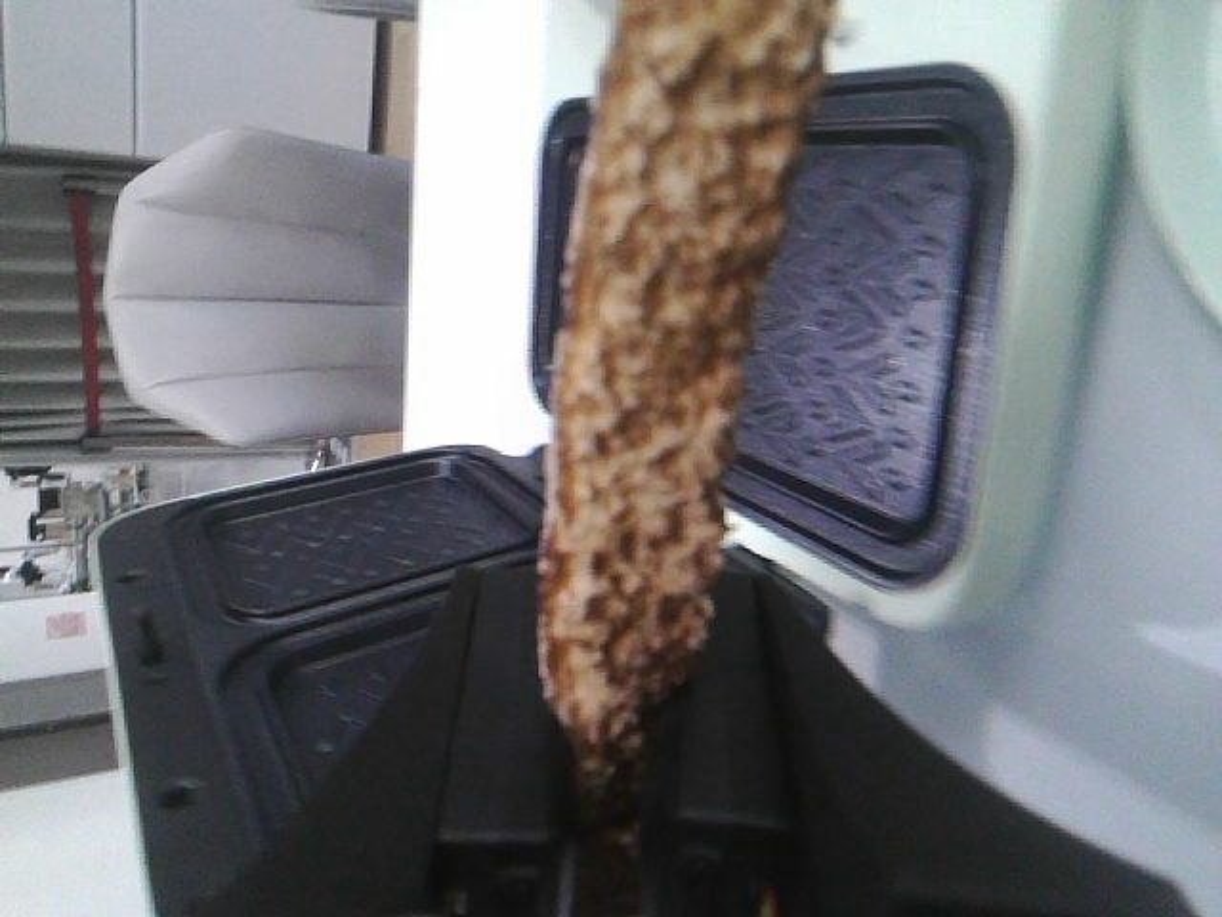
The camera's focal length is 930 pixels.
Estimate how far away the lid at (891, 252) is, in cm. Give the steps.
Actual span ≈ 13.6 cm
Edge pixels: (834, 561), (926, 67)
Span in the image = √((926 - 834)² + (561 - 67)²) = 502 px
Depth = focal length · actual span / span in the image = 930 · 13.6 / 502 = 25.2 cm
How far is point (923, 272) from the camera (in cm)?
24.6
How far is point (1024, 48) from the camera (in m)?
0.21
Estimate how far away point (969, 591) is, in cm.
24.0
